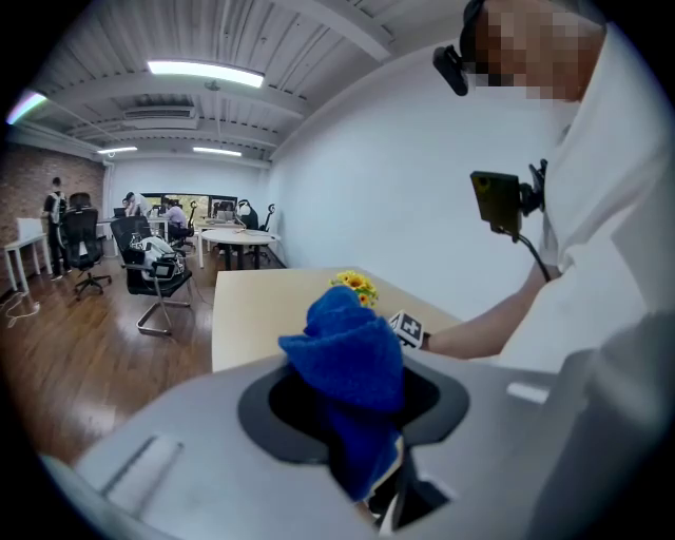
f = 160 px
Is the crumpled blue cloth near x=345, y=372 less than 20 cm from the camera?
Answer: yes
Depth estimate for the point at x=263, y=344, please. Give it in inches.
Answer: approximately 15.7 in
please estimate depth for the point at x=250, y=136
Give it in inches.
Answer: approximately 96.7 in
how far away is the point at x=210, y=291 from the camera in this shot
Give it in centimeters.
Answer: approximately 163.0 cm
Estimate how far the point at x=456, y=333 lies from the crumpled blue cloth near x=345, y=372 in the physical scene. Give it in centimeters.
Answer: approximately 28.7 cm
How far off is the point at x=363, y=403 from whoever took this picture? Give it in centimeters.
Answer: approximately 6.8 cm
